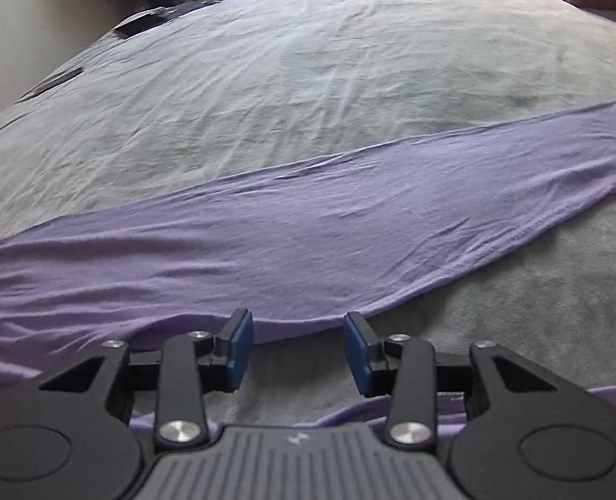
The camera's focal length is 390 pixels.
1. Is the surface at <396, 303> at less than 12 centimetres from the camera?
nope
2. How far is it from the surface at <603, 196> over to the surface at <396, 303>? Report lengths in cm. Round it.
It's about 17 centimetres.
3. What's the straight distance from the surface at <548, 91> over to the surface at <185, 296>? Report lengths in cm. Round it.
39 centimetres or so.
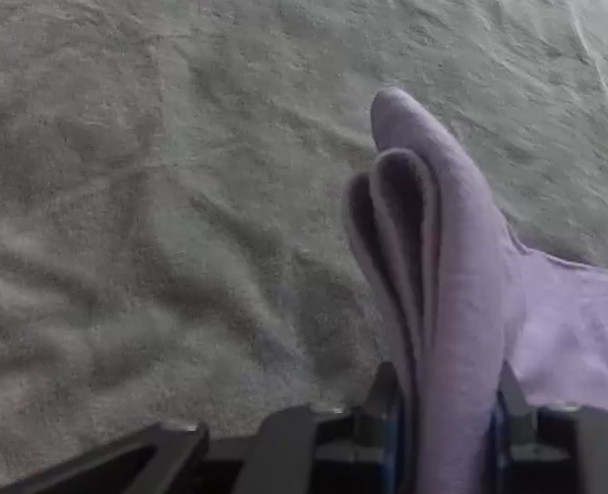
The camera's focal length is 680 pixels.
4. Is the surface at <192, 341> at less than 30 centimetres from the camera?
yep
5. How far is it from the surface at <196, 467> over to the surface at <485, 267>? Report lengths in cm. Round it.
It's about 8 centimetres.
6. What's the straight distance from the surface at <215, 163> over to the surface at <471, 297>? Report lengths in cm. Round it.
13 centimetres or so.
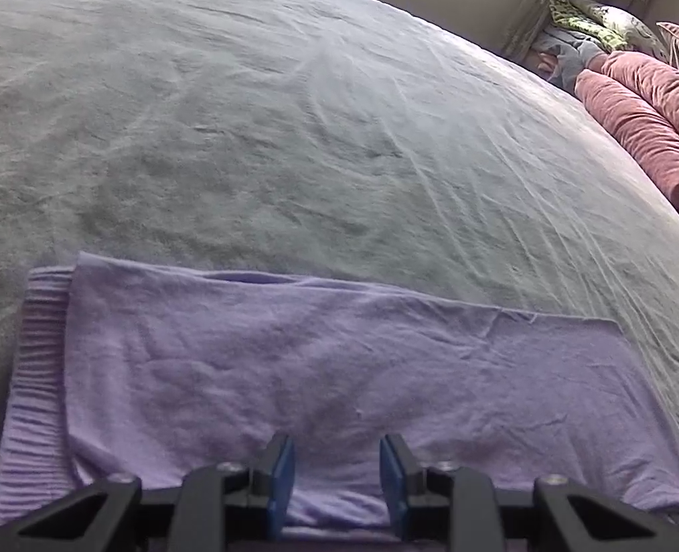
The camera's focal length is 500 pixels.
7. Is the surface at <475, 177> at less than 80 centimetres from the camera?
yep
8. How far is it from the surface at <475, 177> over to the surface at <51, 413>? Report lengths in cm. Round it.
It's about 42 centimetres.
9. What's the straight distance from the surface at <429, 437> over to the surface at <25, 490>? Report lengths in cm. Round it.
15 centimetres or so.
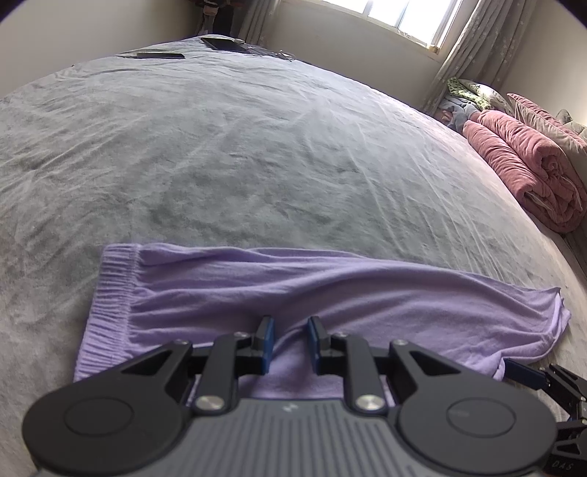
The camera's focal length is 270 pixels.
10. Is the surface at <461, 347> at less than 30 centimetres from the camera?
yep
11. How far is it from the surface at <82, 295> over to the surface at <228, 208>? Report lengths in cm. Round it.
It's about 14 centimetres.
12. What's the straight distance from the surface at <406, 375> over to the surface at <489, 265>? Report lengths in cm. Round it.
36 centimetres or so.
